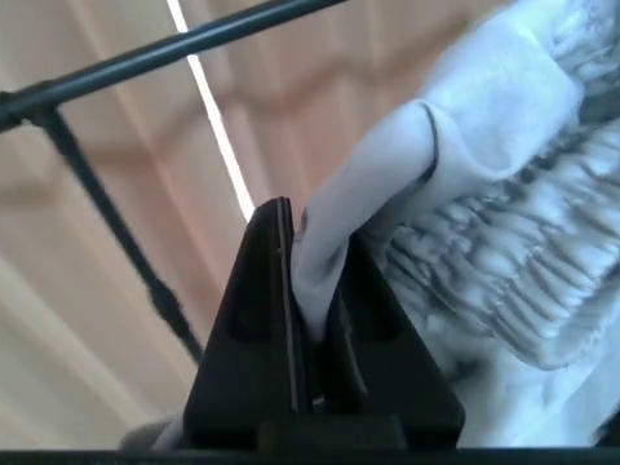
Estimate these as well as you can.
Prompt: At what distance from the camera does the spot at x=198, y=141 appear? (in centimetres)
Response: 64.8

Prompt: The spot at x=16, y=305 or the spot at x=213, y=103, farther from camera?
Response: spot at x=16, y=305

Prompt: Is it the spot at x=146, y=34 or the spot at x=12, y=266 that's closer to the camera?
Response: spot at x=146, y=34

